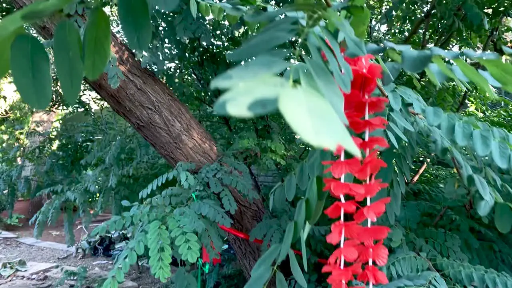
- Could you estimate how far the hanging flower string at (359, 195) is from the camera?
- The depth of the hanging flower string at (359, 195) is 97.1 centimetres.
